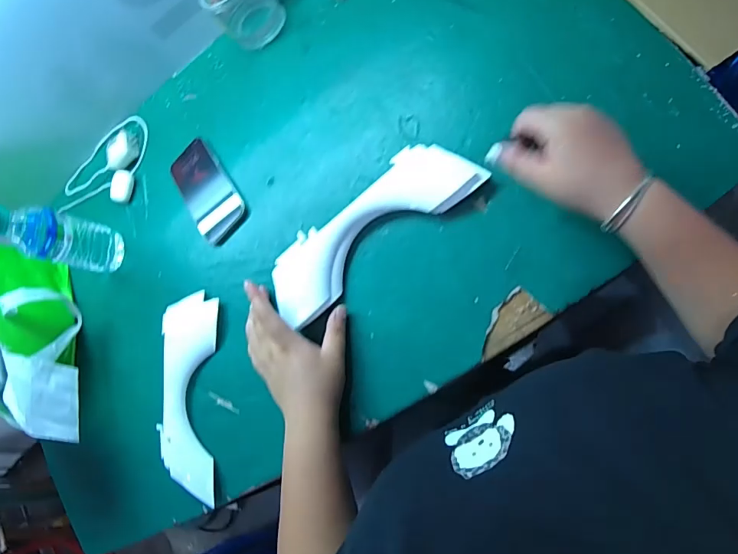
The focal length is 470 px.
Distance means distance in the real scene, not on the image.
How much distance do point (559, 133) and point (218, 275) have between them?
16.98 inches

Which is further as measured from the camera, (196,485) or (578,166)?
(196,485)

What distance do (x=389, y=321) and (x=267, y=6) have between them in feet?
1.565

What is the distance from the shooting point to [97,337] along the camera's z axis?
646 millimetres

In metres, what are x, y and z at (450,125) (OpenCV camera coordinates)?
(0.087, -0.167, 0.494)

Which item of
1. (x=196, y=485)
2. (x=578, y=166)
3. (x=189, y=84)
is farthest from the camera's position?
(x=189, y=84)

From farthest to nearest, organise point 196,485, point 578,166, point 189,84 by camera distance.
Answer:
point 189,84
point 196,485
point 578,166

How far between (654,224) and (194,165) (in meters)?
0.559

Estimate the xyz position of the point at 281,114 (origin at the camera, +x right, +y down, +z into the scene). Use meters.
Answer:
(-0.120, -0.204, 0.580)

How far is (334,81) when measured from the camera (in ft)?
1.832

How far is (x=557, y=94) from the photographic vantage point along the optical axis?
45.4cm

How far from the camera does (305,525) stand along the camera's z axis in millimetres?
427

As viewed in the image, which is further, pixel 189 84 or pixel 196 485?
pixel 189 84

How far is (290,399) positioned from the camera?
46.8 centimetres

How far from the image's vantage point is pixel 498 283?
460 millimetres

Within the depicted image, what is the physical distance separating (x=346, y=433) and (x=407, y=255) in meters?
0.205

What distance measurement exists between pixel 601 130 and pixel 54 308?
0.779 m

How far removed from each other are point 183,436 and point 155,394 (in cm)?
6.9

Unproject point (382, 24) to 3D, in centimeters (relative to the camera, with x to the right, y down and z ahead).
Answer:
(0.6, -32.5, 55.1)

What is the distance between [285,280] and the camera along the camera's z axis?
1.676 ft

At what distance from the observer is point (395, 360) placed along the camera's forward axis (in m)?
0.482

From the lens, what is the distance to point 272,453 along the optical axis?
53.6 centimetres
